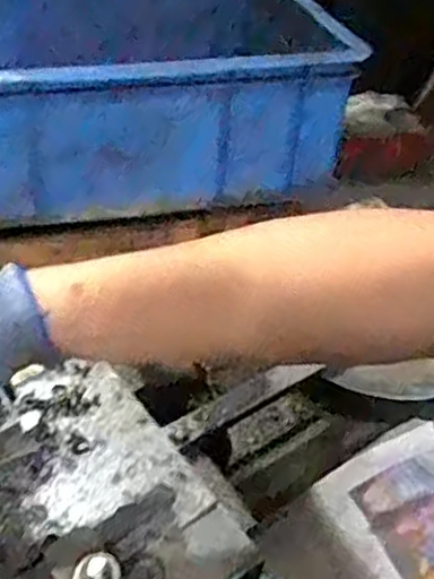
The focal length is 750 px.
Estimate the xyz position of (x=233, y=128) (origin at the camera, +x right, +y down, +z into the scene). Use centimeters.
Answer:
(1.4, -13.6, 62.2)

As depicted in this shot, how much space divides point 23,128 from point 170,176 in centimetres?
13.3

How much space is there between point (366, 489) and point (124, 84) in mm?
382

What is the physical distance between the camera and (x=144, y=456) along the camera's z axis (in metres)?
0.451

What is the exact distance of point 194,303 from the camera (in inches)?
13.37

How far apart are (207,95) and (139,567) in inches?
14.01

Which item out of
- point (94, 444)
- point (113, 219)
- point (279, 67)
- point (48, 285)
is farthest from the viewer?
point (113, 219)

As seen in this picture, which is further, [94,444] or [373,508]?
[373,508]

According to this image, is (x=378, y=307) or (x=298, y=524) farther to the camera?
(x=298, y=524)

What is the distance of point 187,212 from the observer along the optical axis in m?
0.663

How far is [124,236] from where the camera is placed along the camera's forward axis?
2.208 ft

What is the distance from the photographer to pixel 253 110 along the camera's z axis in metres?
0.616

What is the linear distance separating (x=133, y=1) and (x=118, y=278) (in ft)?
1.961

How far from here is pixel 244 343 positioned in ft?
1.145

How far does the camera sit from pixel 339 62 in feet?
1.989

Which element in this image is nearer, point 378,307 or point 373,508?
point 378,307

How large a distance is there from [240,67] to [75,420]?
0.986 ft

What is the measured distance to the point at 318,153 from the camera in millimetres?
669

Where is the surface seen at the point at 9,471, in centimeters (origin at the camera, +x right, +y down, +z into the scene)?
(-11.8, 10.3, 43.3)

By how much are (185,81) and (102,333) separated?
296 millimetres

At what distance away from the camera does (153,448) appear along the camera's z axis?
1.502 feet

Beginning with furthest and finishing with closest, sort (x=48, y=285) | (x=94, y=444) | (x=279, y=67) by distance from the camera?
(x=279, y=67), (x=94, y=444), (x=48, y=285)

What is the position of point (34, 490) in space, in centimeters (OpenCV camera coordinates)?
(-10.3, 11.2, 42.9)
